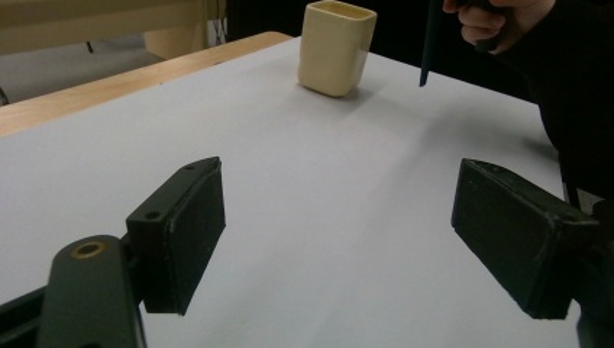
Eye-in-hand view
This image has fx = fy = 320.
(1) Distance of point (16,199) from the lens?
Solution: approximately 0.247 m
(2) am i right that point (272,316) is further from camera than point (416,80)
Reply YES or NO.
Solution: NO
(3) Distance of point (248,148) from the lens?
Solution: approximately 0.340 m
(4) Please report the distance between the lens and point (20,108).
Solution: approximately 0.368 m
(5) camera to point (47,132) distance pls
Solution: approximately 0.315 m
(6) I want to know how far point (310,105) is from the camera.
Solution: approximately 0.432 m
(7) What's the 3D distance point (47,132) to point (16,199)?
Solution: approximately 0.098 m
